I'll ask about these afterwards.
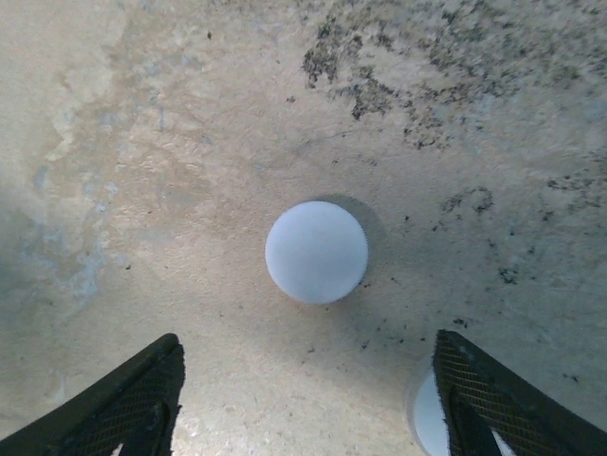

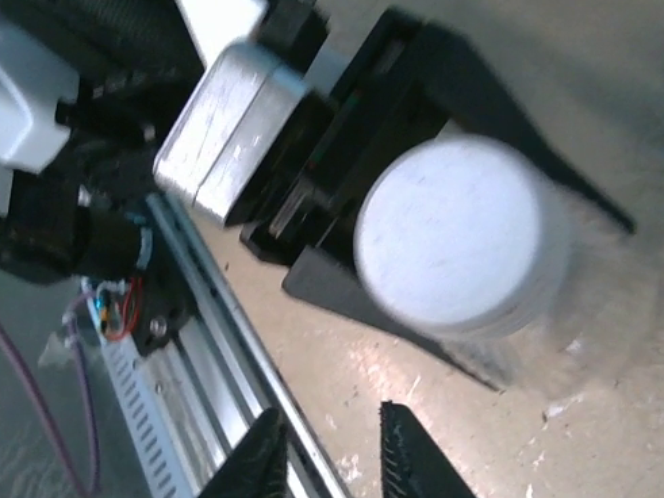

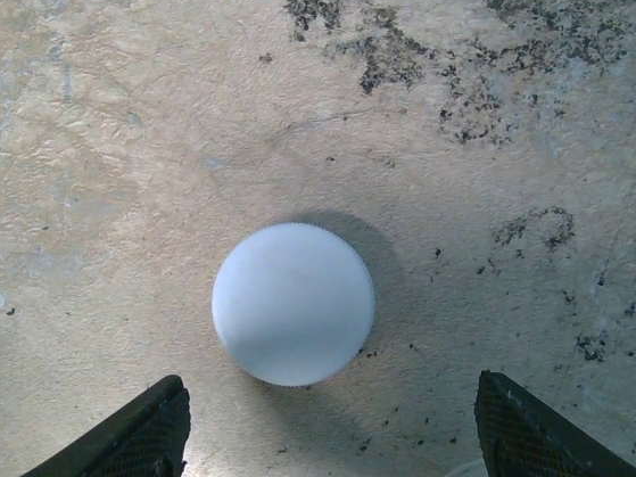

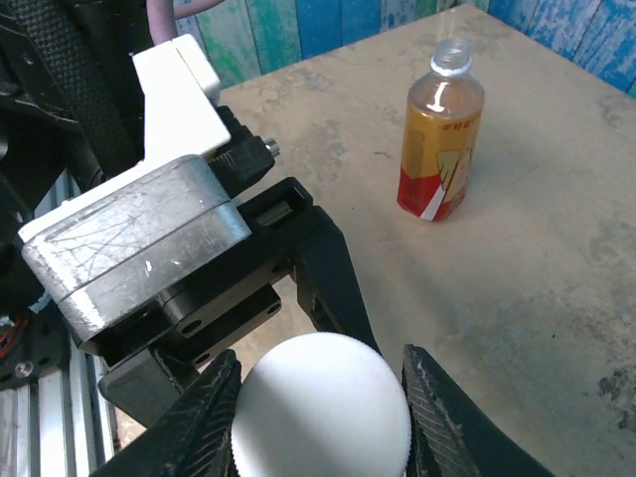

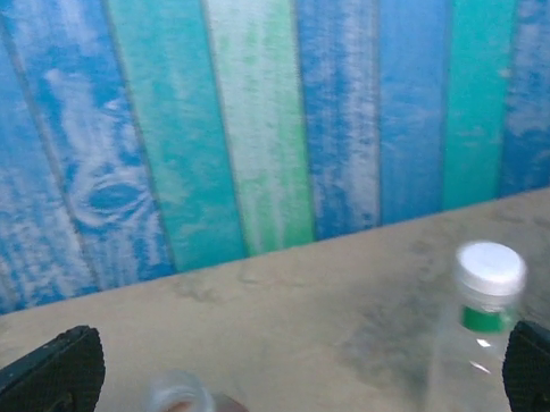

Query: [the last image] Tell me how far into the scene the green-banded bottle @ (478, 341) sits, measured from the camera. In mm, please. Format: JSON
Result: {"result_mm": 285}
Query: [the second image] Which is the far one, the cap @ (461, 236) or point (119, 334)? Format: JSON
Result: {"result": "point (119, 334)"}
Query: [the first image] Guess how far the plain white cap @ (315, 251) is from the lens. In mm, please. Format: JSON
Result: {"result_mm": 143}
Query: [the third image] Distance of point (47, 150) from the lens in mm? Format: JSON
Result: {"result_mm": 129}
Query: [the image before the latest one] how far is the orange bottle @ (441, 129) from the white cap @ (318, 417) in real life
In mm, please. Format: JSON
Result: {"result_mm": 297}
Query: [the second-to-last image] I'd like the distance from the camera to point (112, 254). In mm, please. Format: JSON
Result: {"result_mm": 79}
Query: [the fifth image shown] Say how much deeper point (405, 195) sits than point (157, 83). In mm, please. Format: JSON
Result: {"result_mm": 132}
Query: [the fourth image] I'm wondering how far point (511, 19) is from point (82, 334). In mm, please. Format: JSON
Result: {"result_mm": 787}
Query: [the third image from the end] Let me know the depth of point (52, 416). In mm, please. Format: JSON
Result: {"result_mm": 121}
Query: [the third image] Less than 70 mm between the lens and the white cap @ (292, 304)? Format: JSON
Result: {"result": false}
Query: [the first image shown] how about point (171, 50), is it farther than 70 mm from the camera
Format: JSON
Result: {"result": true}
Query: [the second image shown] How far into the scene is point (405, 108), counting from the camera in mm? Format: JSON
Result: {"result_mm": 174}
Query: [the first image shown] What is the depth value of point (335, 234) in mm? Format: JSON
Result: {"result_mm": 144}
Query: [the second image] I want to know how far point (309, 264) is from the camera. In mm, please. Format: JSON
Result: {"result_mm": 181}
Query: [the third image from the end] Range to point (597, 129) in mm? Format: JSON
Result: {"result_mm": 114}
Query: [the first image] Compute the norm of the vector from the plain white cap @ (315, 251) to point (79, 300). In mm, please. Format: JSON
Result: {"result_mm": 104}
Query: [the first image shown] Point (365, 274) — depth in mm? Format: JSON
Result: {"result_mm": 149}
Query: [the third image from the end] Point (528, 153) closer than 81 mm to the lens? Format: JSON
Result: {"result": false}
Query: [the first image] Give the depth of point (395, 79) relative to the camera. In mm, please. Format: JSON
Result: {"result_mm": 159}
